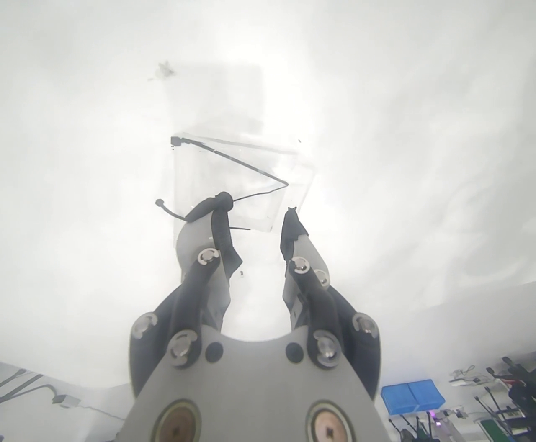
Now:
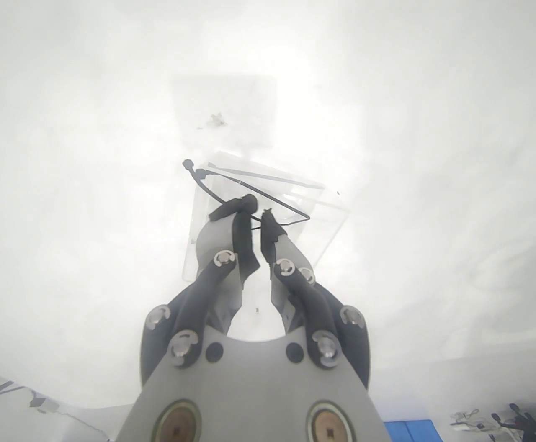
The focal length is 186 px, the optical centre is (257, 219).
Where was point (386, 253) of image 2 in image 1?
[358, 208]
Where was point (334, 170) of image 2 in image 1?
[299, 130]
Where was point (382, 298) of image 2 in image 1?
[361, 253]
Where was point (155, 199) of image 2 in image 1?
[136, 174]
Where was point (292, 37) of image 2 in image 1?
out of view
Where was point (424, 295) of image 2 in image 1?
[398, 246]
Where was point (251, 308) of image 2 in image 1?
[242, 274]
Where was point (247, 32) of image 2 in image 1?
out of view
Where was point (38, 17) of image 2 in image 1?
out of view
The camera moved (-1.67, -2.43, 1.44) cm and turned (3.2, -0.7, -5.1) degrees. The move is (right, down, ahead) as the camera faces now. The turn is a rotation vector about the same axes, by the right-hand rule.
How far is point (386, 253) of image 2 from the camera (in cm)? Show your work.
Match in image 1: (358, 208)
Lens distortion: small
Corrected for the turn = (358, 208) rotated by (-3.2, 0.7, 5.1) degrees = (361, 228)
Shift in x = 361 - 386 = -25 px
Pixels from centre = 361 - 257 = 104 px
Depth = (focal length × move right - pixels from centre × move ahead) / shift = (186 × (-1.67) - 104 × 1.44) / (-25) = (-310.62 - 149.76) / (-25) = -460.38 / (-25) = 18.4 cm
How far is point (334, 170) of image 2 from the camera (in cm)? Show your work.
Match in image 1: (299, 130)
Lens distortion: small
Corrected for the turn = (299, 130) rotated by (-3.2, 0.7, 5.1) degrees = (307, 146)
Shift in x = 307 - 334 = -27 px
Pixels from centre = 307 - 257 = 50 px
Depth = (focal length × move right - pixels from centre × move ahead) / shift = (186 × (-1.67) - 50 × 1.44) / (-27) = (-310.62 - 72) / (-27) = -382.62 / (-27) = 14.2 cm
